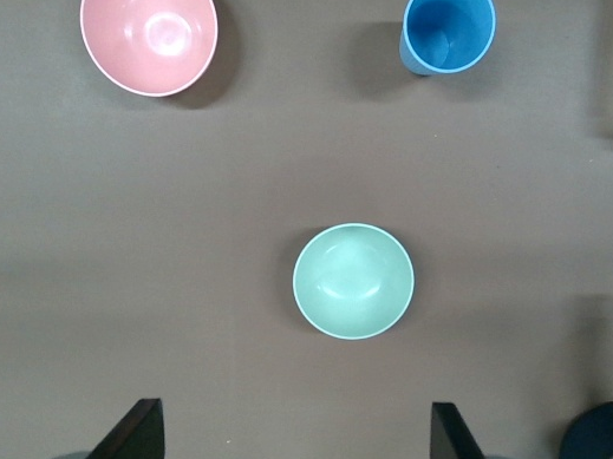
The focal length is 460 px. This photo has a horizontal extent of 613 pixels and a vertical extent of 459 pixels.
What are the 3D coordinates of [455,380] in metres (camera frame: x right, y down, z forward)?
(0.195, 0.198, 0.580)

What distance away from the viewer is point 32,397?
1.982ft

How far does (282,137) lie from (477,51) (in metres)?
0.225

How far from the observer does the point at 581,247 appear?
0.542m

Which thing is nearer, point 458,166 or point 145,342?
point 458,166

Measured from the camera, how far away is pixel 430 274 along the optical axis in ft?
1.826

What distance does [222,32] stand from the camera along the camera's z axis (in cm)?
51.6

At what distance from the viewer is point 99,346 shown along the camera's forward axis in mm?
588

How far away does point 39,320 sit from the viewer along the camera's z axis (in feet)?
1.916

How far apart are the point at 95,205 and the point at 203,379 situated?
0.254 meters

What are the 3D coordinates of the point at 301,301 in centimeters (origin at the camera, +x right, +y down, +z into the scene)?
(-0.5, 8.3, 52.4)

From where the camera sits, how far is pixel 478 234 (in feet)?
1.787

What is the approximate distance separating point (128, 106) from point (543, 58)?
47.4 centimetres

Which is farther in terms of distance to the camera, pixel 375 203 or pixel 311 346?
pixel 311 346

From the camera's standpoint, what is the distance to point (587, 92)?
51.1 centimetres

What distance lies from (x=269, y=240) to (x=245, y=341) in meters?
0.136

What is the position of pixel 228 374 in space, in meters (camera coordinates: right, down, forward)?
(-0.100, 0.188, 0.589)

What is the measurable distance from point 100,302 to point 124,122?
0.223 meters

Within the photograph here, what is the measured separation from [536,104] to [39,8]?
0.563m

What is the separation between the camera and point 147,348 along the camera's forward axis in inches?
23.08

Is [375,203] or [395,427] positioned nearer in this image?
[375,203]
